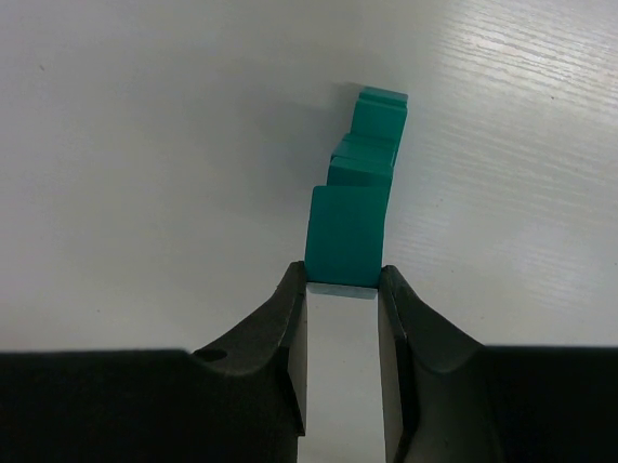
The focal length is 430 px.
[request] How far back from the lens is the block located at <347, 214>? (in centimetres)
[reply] 14.6 centimetres
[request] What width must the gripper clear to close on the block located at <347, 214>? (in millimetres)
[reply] 26 millimetres
